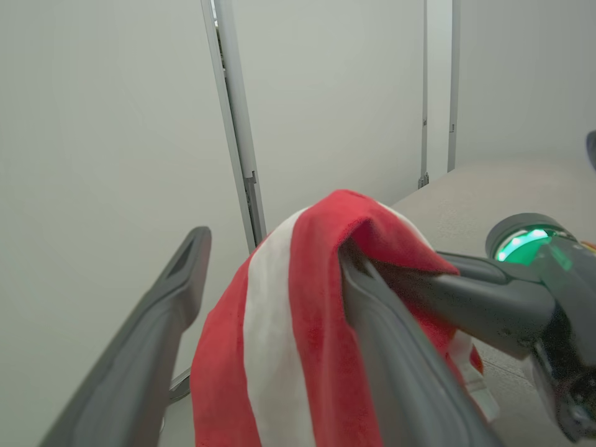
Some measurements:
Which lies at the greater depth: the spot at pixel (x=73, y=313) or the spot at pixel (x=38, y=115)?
Of the spot at pixel (x=73, y=313) and the spot at pixel (x=38, y=115), the one farther from the camera is the spot at pixel (x=73, y=313).
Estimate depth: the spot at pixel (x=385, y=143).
The spot at pixel (x=385, y=143) has a depth from the camera of 1279 millimetres.
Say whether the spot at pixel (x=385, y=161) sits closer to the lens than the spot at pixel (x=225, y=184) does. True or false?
False
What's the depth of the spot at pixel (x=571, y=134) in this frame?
From the viewpoint of this photo, the spot at pixel (x=571, y=134) is 1117 millimetres away.
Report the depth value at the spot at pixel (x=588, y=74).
The camera is separated from the spot at pixel (x=588, y=74) by 1015 millimetres.
